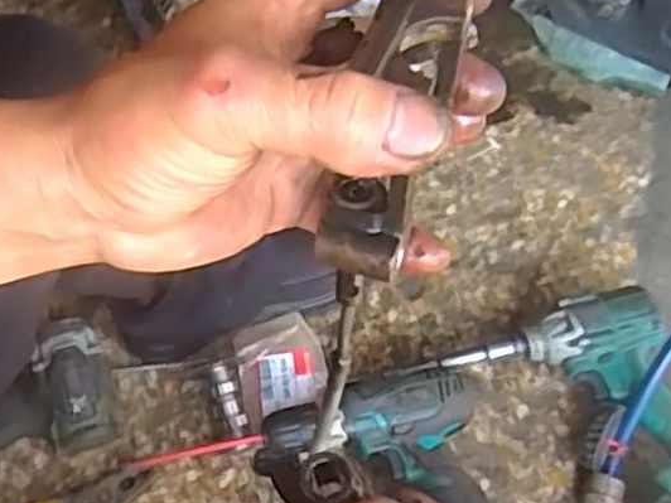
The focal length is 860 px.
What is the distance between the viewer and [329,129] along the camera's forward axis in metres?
0.20

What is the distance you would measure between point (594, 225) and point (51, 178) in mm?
771

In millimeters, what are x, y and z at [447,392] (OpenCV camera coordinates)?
(92, 121, 777)

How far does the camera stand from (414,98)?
208mm

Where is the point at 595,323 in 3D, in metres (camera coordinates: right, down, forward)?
(0.226, 0.061, 0.811)

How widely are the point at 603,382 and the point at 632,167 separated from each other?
0.892 ft

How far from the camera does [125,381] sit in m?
0.80

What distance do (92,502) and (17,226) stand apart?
0.54 metres

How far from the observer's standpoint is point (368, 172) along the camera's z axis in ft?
0.69

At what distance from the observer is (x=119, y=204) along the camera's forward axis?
229mm

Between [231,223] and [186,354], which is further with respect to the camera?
[186,354]

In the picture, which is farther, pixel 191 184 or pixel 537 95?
pixel 537 95

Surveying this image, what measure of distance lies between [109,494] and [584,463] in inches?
15.86

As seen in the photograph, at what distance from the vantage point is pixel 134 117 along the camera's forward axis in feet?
0.70

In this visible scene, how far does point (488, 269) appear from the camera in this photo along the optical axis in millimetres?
894

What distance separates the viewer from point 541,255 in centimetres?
90.5

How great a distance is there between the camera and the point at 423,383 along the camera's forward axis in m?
0.78

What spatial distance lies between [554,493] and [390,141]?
645mm

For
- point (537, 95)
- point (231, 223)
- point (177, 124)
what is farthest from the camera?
point (537, 95)

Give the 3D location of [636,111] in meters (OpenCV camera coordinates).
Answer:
(0.330, -0.159, 1.006)

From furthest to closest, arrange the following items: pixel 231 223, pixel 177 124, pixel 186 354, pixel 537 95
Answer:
1. pixel 537 95
2. pixel 186 354
3. pixel 231 223
4. pixel 177 124

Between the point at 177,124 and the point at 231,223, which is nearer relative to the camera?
the point at 177,124

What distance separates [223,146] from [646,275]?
765 millimetres
